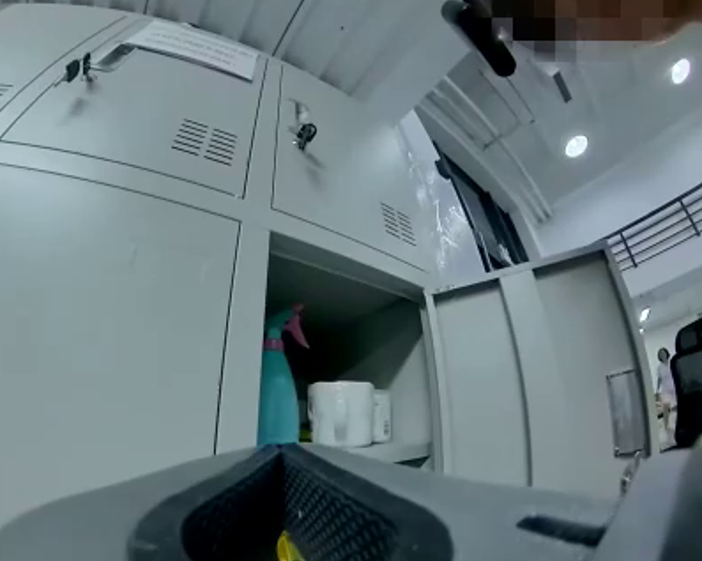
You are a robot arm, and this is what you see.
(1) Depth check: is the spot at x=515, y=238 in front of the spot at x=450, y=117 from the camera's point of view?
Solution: no
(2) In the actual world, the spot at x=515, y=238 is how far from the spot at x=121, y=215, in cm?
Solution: around 583.6 cm
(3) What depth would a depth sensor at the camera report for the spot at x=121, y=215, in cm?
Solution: around 16.2 cm
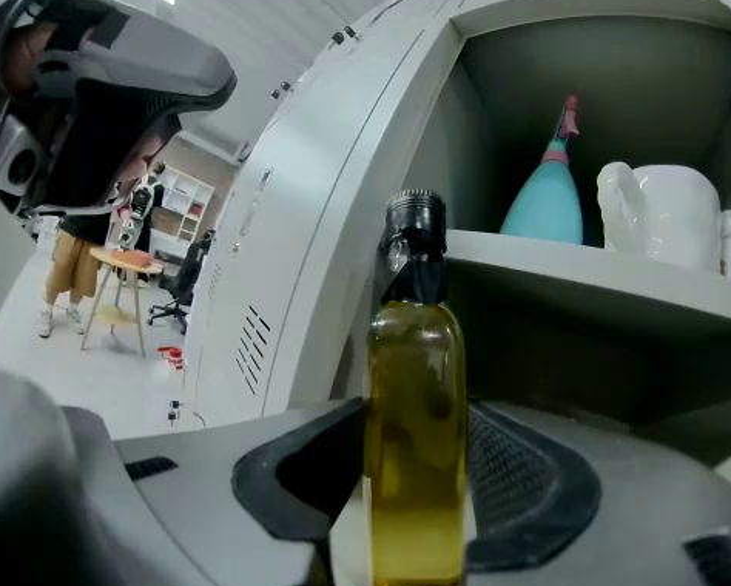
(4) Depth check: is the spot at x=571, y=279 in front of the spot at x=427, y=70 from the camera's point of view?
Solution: yes
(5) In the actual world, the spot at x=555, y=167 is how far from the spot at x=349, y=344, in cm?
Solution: around 25.1 cm
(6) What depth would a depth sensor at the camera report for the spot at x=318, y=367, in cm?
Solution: around 14.4 cm
